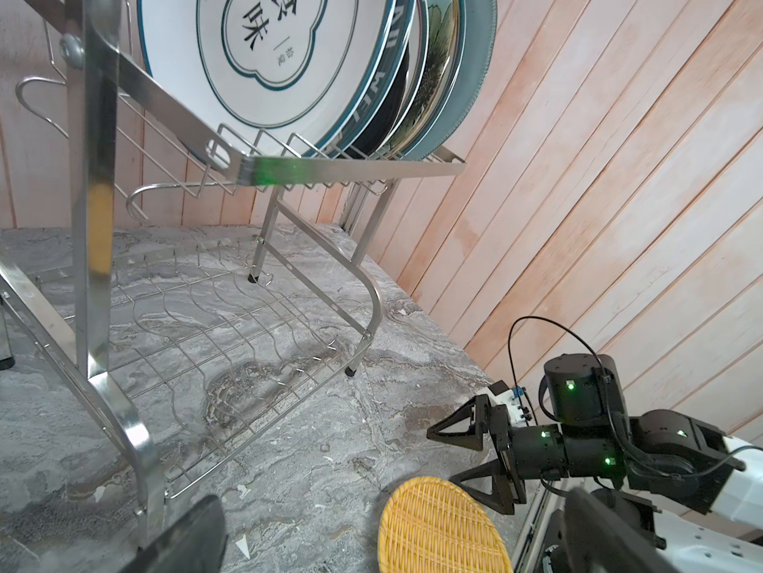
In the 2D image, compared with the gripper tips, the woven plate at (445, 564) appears lower.
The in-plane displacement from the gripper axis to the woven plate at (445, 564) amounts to 6.4 cm right and 32.9 cm down.
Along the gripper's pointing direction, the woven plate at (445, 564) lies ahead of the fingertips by 17.0 cm.
